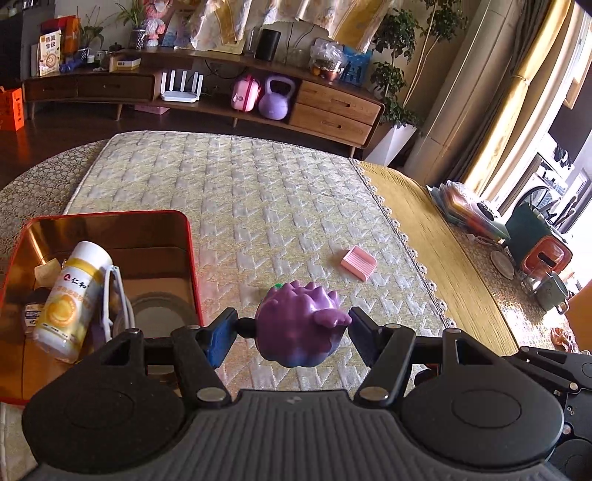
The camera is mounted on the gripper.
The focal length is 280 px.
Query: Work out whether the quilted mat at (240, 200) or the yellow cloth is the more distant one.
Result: yellow cloth
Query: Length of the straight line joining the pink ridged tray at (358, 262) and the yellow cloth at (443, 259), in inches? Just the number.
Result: 7.9
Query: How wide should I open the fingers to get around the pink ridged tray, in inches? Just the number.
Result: 1.8
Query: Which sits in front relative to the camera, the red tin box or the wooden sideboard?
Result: red tin box
